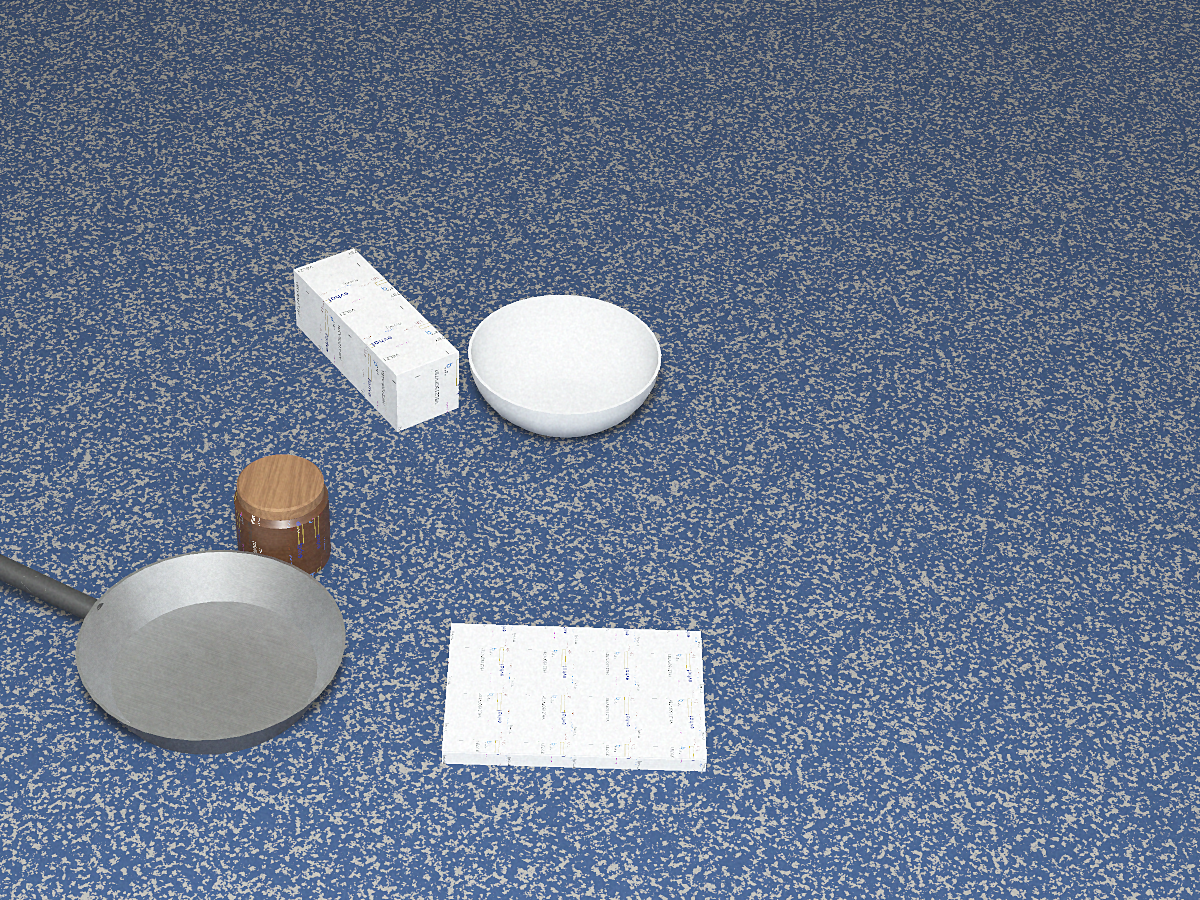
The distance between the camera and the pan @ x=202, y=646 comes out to 2.1 m.
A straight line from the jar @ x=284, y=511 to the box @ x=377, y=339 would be 0.3 m long.
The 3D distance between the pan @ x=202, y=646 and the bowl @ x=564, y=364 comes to 0.5 m.
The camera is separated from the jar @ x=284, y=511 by 2.1 m.
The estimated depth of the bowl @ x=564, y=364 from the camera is 2.4 m.
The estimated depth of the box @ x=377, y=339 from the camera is 2.3 m.
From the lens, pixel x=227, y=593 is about 2.1 m away.
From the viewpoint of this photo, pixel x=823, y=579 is 2.2 m away.
